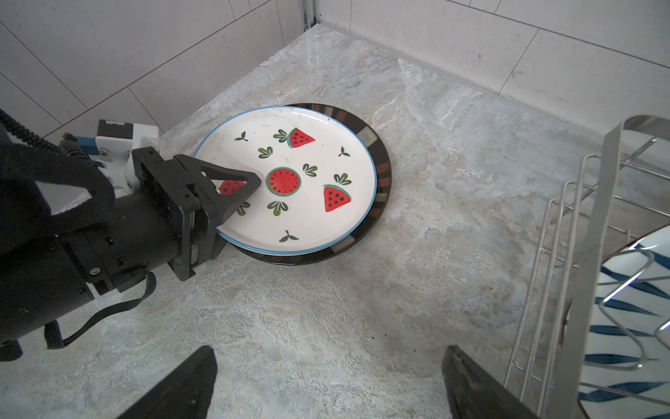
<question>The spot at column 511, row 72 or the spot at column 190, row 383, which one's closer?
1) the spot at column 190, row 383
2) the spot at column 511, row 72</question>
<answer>1)</answer>
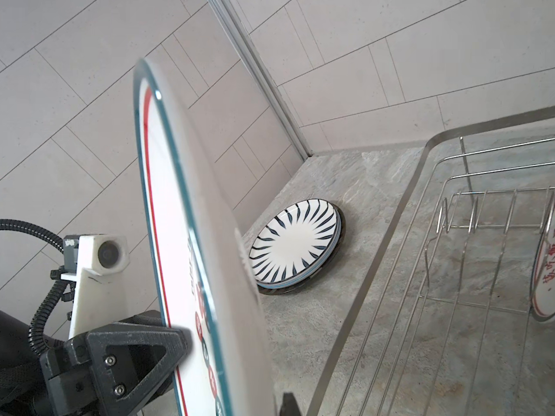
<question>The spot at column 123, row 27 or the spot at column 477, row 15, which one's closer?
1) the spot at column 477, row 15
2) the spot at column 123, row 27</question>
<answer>1)</answer>
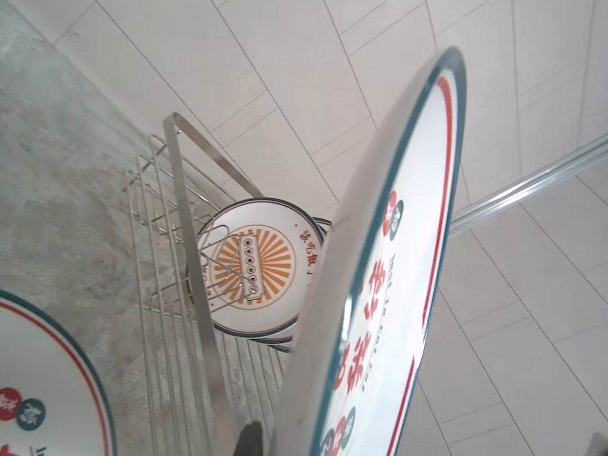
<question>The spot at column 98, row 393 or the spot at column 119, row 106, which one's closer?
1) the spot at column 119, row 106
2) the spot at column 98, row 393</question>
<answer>2)</answer>
